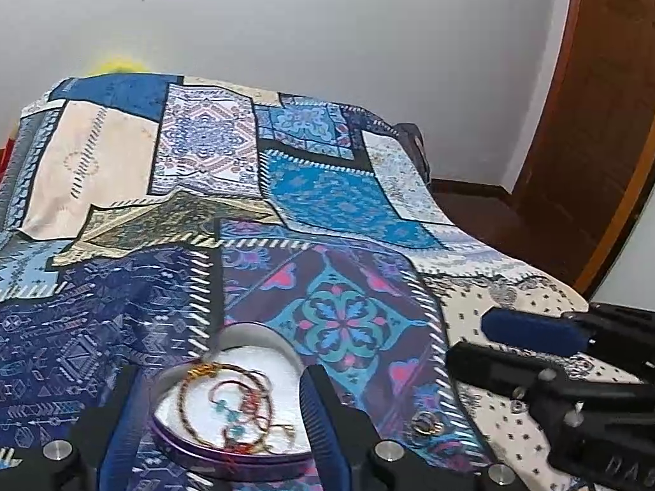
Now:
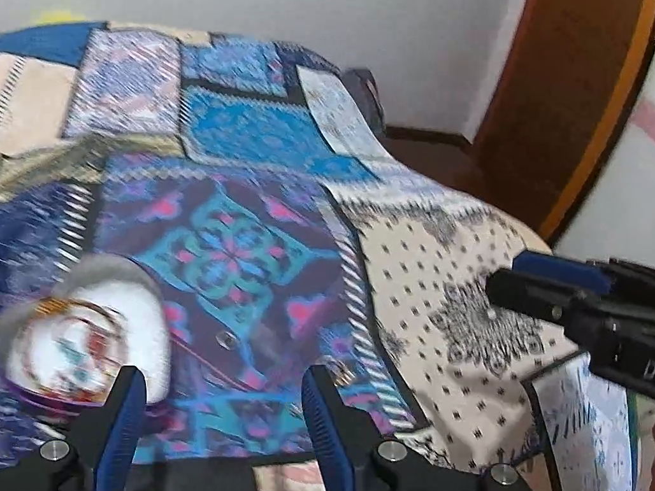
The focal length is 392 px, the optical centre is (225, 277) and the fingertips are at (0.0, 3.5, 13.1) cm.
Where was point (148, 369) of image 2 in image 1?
[295, 425]
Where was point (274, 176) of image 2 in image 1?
[364, 246]
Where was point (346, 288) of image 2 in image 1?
[434, 352]
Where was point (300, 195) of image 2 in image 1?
[390, 266]
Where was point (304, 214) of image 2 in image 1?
[396, 285]
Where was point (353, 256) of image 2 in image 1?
[437, 323]
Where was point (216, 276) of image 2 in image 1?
[331, 342]
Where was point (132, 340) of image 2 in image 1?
[277, 399]
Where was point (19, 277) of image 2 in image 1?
[154, 337]
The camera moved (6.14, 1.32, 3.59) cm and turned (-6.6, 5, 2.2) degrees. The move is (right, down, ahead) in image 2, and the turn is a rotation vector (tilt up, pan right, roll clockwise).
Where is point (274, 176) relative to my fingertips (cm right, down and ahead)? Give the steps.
In image 1: (364, 246)
Lens distortion: too large to triangulate
Estimated depth ≈ 34.7 cm
Right of the camera ≈ 4.5 cm
Down from the camera ≈ -9.2 cm
From the fingertips = (right, down, depth) − fingertips = (4.5, -9.2, 34.7) − (0.0, 3.5, 13.1) = (4.5, -12.7, 21.6) cm
Between the fingers? no
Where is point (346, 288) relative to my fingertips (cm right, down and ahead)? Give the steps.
In image 1: (434, 352)
Lens distortion: too large to triangulate
Estimated depth ≈ 27.0 cm
Right of the camera ≈ 8.7 cm
Down from the camera ≈ 0.8 cm
From the fingertips = (right, down, depth) − fingertips = (8.7, 0.8, 27.0) − (0.0, 3.5, 13.1) = (8.7, -2.7, 13.9) cm
Between the fingers? no
